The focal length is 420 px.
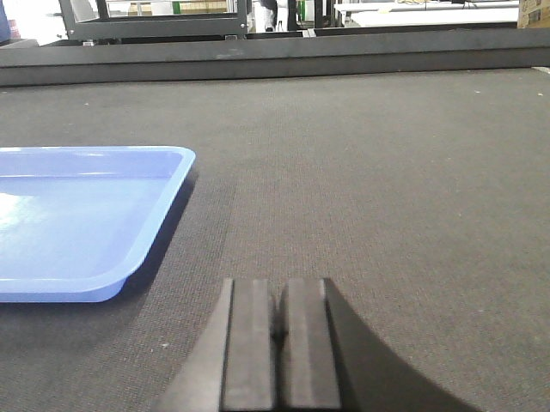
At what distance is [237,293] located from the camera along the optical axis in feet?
0.337

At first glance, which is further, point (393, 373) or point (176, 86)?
point (176, 86)

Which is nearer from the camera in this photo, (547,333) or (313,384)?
(313,384)

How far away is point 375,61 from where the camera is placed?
35.85 inches

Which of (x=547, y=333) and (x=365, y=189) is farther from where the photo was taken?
(x=365, y=189)

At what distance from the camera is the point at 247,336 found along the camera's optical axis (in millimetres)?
88

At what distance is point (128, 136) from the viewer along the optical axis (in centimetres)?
63.8

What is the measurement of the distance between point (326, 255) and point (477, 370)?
14.0 centimetres

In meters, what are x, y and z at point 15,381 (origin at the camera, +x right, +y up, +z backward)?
(-0.159, -0.117, -0.263)

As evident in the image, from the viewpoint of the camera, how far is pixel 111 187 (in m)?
0.481

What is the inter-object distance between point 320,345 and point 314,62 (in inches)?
34.86

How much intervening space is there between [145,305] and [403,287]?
0.630 feet

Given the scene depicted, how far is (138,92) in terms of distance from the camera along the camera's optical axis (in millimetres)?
872

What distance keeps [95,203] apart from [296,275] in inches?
9.46

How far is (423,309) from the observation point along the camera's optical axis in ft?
0.987

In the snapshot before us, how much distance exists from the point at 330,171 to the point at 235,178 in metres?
0.113

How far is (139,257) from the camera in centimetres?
32.0

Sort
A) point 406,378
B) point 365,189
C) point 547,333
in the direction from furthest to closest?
point 365,189
point 547,333
point 406,378

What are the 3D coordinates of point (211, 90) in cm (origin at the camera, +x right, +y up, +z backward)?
(-12.8, 20.7, -86.9)

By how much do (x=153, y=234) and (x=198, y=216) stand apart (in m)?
0.079

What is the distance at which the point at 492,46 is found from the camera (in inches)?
35.25

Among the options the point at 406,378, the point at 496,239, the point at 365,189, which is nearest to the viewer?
the point at 406,378

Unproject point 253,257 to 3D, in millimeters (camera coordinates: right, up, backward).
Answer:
(-17, -56, -360)
